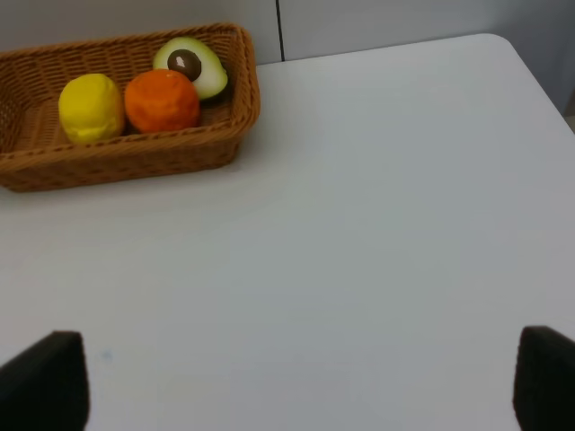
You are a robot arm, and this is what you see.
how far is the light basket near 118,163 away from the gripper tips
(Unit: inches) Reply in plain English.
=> Straight-line range from the fingertips to the light basket near 118,163: 17.1 inches.
